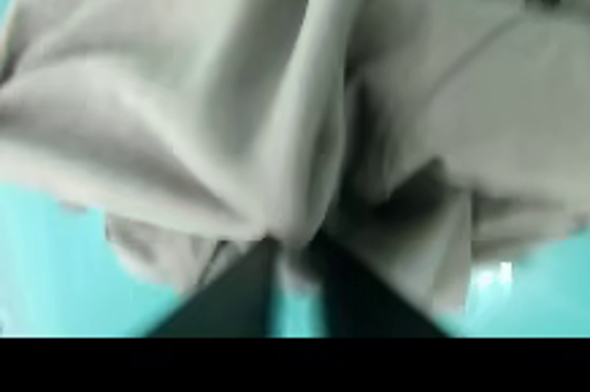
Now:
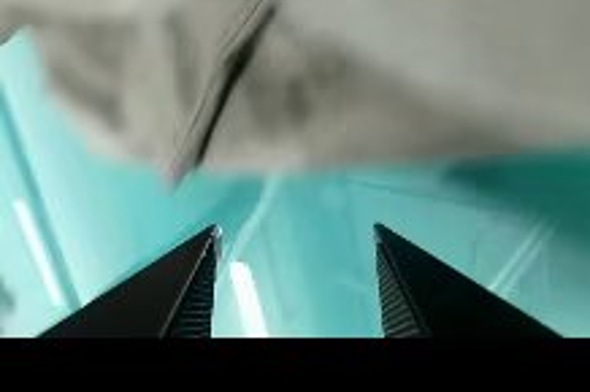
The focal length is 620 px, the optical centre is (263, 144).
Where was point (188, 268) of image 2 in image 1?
on the gripper
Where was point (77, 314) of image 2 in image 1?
on the gripper
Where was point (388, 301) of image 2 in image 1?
on the gripper
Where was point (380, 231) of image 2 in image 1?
on the gripper
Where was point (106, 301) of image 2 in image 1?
on the gripper
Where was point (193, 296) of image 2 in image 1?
on the gripper
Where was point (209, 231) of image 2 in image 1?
on the gripper
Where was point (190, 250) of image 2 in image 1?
on the gripper
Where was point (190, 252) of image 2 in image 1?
on the gripper
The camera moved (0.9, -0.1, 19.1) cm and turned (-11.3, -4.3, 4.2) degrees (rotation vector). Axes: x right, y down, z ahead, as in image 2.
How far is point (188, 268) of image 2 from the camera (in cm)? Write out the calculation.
Same point in image 1: it moves with the camera, so can't triangulate
Depth ≈ 13.4 cm
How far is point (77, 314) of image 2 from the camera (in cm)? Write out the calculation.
Same point in image 1: it moves with the camera, so can't triangulate
Depth ≈ 11.2 cm
